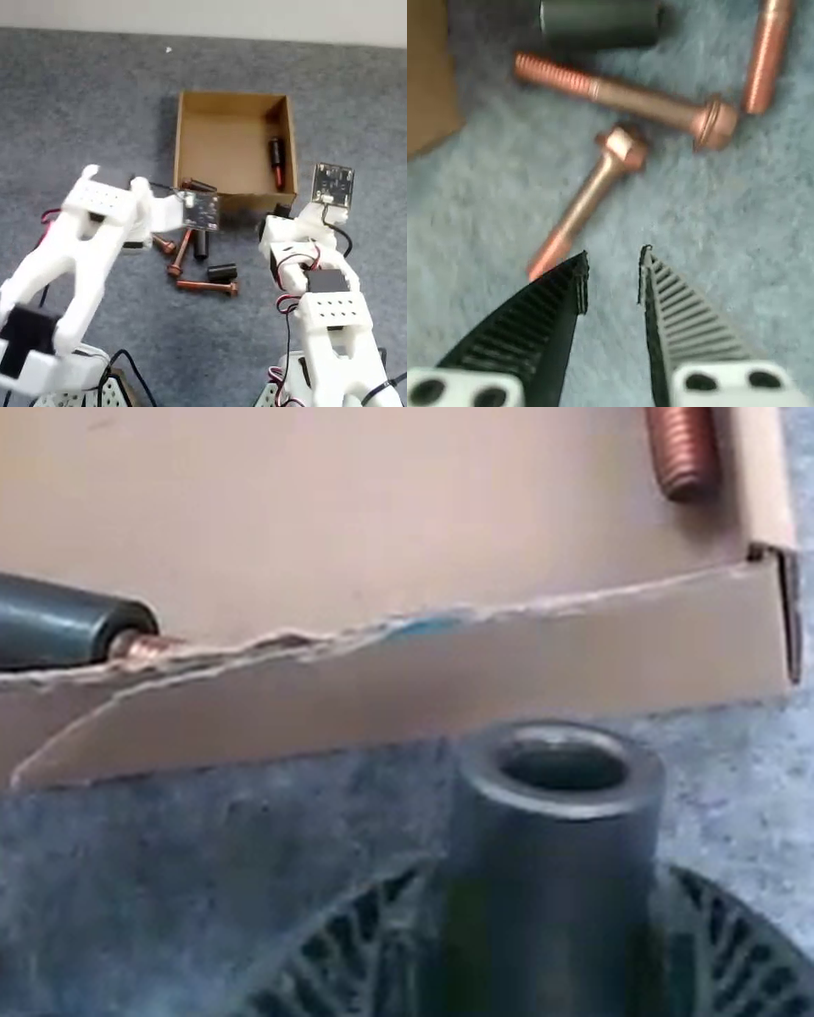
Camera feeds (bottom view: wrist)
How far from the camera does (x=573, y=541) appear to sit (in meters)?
0.189

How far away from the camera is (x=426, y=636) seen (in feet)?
0.464

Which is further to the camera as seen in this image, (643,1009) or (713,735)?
(713,735)

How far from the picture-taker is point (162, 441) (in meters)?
0.219

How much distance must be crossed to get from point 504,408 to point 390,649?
7.1cm

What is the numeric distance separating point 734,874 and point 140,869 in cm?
9.0

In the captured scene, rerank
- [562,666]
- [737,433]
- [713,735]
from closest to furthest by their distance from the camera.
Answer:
[737,433] → [562,666] → [713,735]

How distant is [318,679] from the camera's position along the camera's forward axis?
0.509 ft

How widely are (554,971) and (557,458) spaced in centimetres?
10.6

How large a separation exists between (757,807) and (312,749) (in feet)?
0.217

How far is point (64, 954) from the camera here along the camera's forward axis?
0.199m

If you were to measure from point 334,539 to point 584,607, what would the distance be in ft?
0.247

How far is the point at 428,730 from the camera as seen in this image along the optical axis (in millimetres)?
183

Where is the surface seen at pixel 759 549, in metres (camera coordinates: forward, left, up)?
(0.130, -0.038, 0.017)

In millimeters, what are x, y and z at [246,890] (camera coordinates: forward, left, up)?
(193, 23, -26)

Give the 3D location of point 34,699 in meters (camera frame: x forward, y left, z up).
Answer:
(0.159, 0.044, 0.002)

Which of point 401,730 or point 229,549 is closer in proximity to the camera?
point 401,730

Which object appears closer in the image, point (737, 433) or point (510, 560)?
point (737, 433)

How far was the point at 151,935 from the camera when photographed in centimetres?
19.6

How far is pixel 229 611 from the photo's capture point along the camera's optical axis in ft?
0.670

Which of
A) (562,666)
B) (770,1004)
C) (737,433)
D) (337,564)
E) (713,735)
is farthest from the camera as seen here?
(337,564)

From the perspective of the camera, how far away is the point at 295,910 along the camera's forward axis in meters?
0.189

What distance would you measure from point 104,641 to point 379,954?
0.098 m
